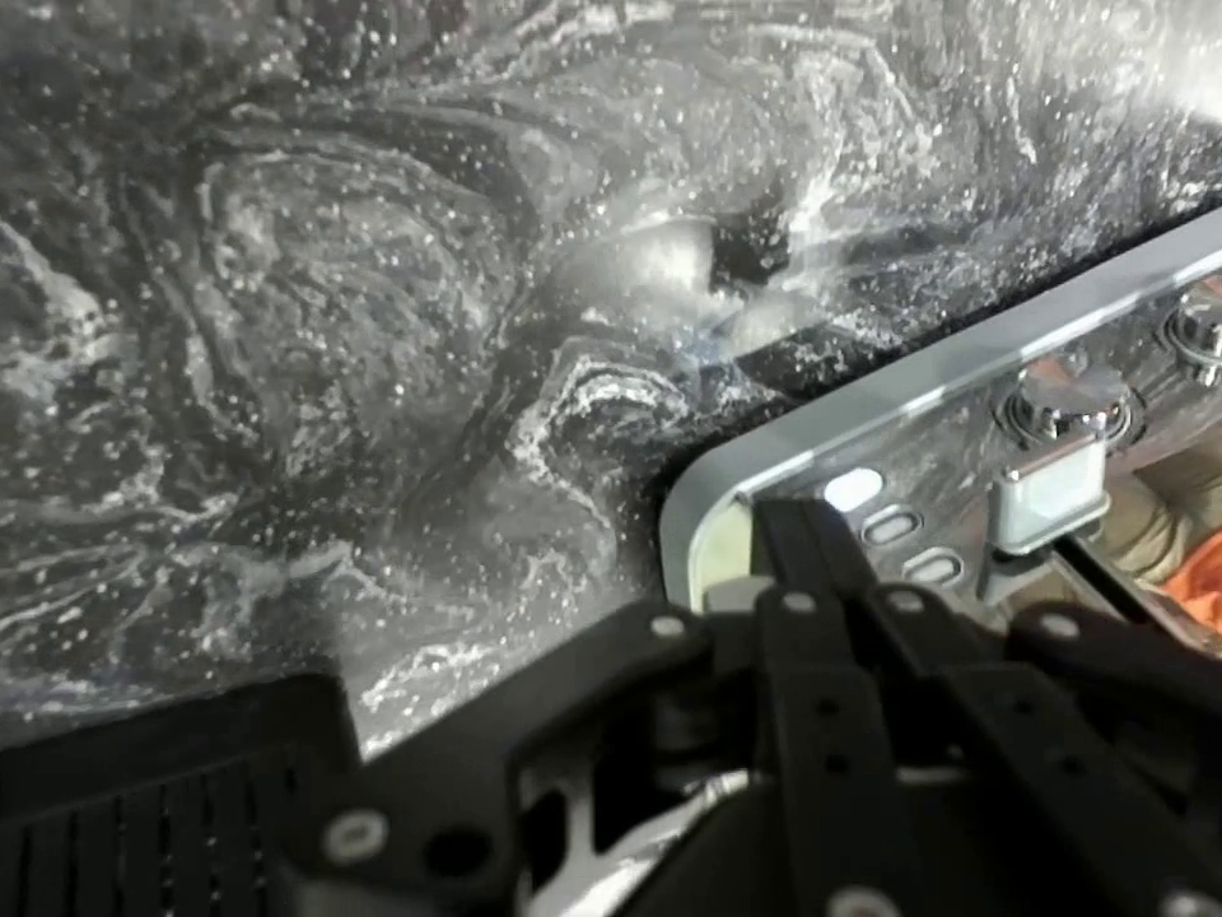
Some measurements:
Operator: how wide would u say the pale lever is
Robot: 0.031 m.
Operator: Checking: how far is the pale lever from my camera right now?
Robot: 0.221 m.
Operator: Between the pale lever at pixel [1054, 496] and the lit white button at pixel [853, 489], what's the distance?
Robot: 0.050 m.
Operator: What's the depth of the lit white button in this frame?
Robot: 0.252 m.
